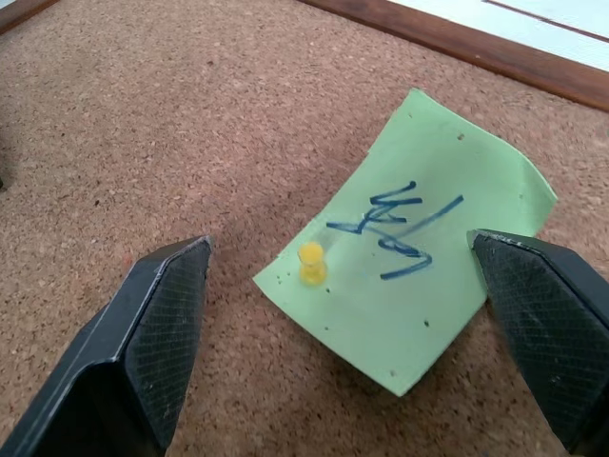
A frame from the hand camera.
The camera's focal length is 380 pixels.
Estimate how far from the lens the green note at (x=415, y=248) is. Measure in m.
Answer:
About 0.107 metres
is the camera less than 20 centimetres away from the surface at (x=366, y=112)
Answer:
Yes
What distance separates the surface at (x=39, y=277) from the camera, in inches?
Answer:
About 4.6 inches
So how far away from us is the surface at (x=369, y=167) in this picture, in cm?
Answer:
About 12.2 centimetres
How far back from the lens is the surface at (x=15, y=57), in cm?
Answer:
About 18.0 centimetres
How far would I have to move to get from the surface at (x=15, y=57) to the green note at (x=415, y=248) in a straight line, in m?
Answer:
About 0.207 metres
